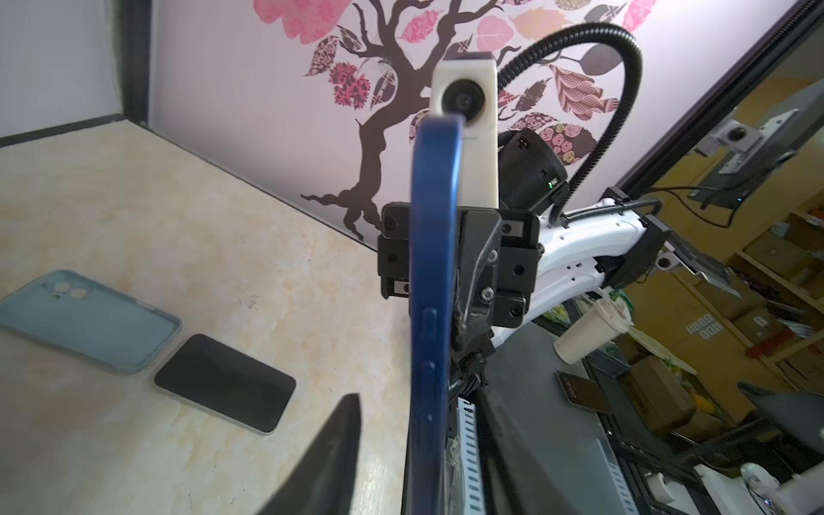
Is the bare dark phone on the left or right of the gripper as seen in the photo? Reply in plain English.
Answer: For the bare dark phone, it's left.
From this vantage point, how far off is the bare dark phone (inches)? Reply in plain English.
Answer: Maybe 14.1 inches.
